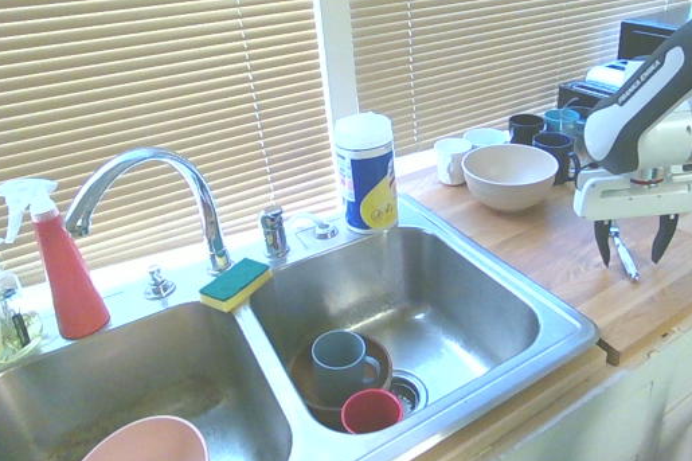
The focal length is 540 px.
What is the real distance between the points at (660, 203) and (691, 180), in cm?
5.5
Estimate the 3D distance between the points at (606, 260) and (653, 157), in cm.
26.9
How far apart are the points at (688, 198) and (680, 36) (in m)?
0.376
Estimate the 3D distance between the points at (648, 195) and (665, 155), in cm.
17.7
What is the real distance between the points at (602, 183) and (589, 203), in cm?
3.8
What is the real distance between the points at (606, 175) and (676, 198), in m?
0.118
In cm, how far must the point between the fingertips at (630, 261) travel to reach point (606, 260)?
4.9
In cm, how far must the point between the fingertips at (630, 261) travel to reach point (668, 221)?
9.3
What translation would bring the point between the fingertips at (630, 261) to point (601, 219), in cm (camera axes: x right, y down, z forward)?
-6.7, -7.5, -4.5
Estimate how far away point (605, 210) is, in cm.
82.8
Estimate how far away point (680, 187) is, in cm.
81.9
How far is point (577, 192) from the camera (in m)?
0.833
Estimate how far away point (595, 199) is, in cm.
82.0
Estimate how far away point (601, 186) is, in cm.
81.1
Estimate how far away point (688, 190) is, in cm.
82.1
